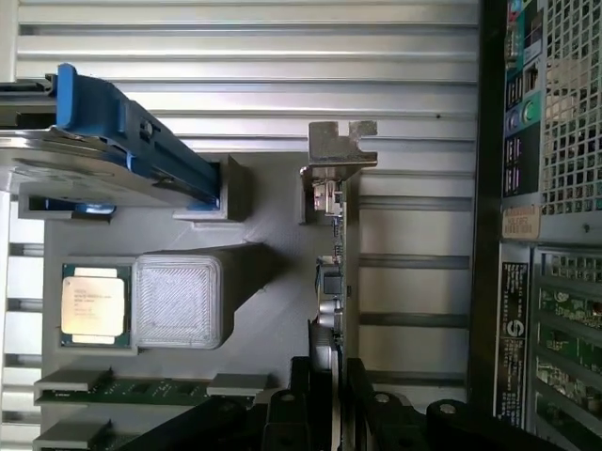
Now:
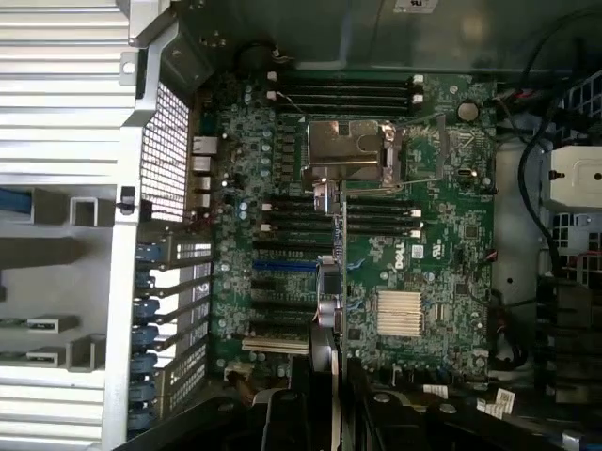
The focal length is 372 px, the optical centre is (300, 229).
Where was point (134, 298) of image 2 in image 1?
out of view
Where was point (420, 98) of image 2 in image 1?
out of view
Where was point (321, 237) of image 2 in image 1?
out of view
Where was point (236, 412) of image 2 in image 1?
on the gripper
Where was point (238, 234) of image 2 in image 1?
hidden
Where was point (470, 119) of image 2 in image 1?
out of view
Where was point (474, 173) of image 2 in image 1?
out of view
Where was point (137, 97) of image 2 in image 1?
out of view
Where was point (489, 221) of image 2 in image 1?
out of view
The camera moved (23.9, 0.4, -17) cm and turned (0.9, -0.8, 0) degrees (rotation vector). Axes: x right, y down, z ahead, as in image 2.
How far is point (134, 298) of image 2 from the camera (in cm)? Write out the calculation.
Same point in image 1: out of view, so can't triangulate
Depth ~ 24.8 cm
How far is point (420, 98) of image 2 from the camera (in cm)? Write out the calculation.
Same point in image 1: out of view, so can't triangulate
Depth ~ 36.2 cm
